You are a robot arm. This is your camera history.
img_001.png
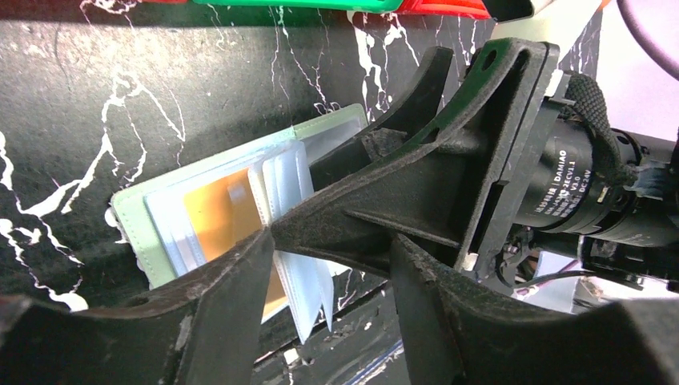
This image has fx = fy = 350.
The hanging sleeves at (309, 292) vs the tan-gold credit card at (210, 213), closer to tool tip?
hanging sleeves
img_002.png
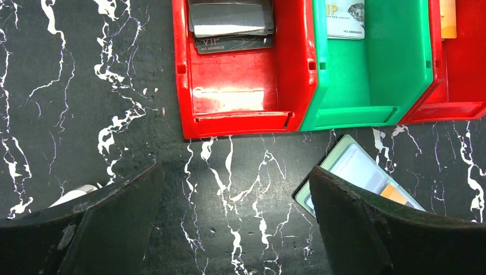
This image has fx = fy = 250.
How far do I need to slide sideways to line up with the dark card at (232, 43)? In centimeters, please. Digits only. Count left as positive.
+0.5
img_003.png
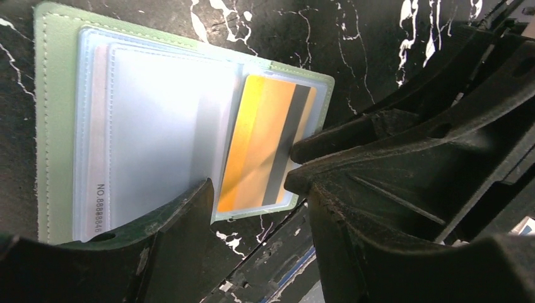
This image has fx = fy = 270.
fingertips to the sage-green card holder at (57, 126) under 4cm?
no
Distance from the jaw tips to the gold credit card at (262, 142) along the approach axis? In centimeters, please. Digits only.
2.9
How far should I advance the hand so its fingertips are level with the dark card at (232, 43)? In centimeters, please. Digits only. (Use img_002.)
17.5
